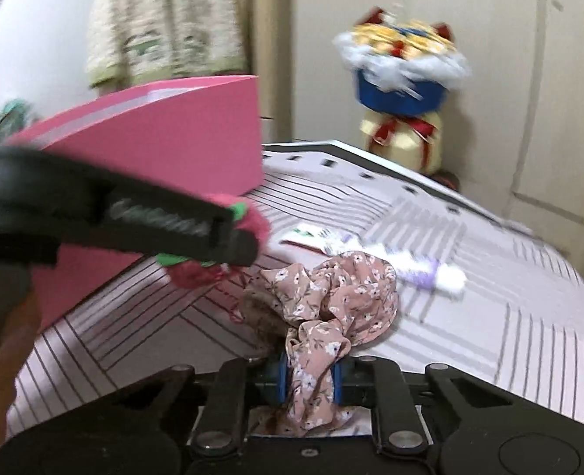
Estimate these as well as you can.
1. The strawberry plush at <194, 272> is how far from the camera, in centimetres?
16.6 centimetres
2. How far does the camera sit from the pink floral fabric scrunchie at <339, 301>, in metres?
0.135 metres
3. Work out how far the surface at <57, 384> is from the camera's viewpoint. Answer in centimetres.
14.3 centimetres
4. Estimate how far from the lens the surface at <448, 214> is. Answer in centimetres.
31.4 centimetres
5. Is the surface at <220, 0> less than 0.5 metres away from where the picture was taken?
Nope
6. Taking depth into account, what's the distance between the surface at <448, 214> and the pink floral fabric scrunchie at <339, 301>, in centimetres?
23.5 centimetres
